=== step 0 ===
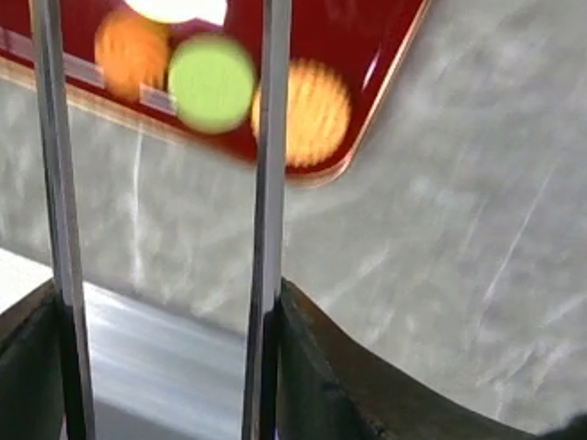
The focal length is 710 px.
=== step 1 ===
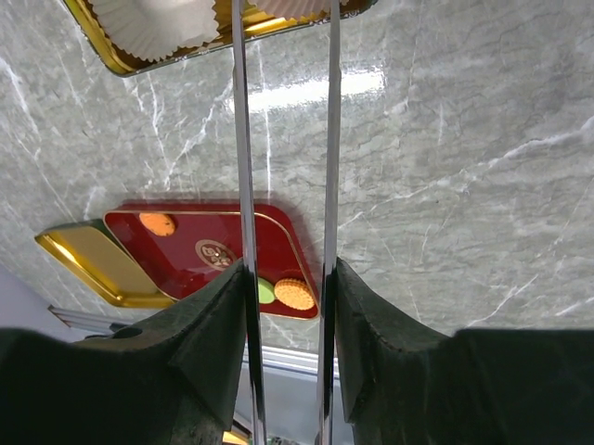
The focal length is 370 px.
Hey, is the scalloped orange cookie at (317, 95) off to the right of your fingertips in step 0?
yes

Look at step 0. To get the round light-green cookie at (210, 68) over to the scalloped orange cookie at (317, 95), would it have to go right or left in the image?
right

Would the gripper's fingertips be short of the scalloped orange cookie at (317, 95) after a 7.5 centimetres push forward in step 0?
yes

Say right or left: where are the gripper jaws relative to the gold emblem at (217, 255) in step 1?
right

